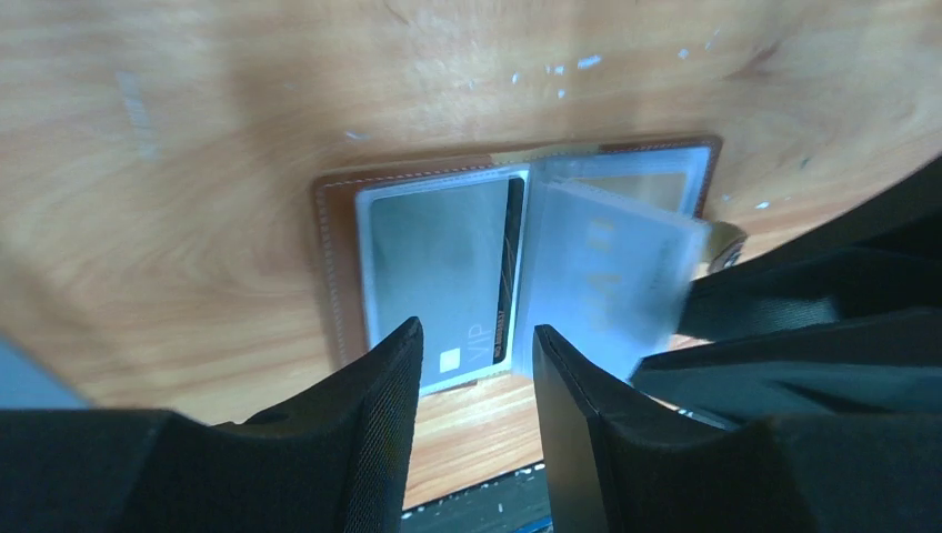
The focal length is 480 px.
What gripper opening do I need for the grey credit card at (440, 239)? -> It's about 5.6 cm across.
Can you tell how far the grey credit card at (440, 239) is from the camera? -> About 16.5 cm from the camera.
